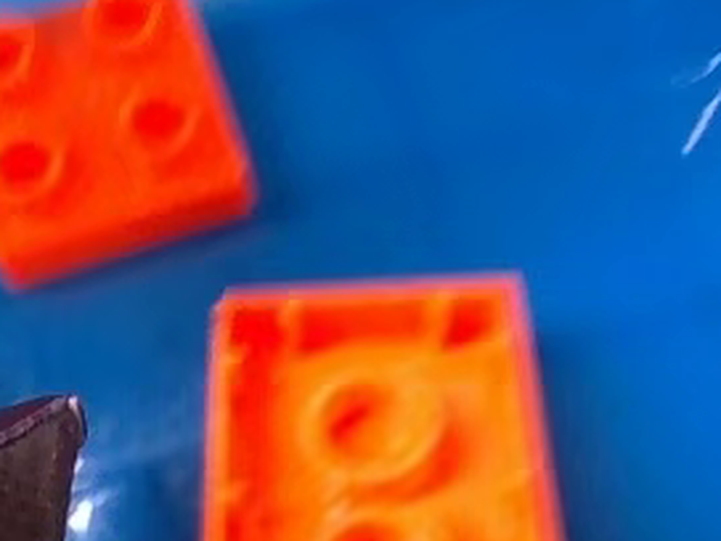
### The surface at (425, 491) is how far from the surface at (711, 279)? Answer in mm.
That's roughly 54 mm.

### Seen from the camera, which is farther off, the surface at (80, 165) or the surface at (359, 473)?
Farther: the surface at (80, 165)

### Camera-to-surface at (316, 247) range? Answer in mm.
Looks like 141 mm.

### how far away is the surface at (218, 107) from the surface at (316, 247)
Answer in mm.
Around 23 mm, point to point.

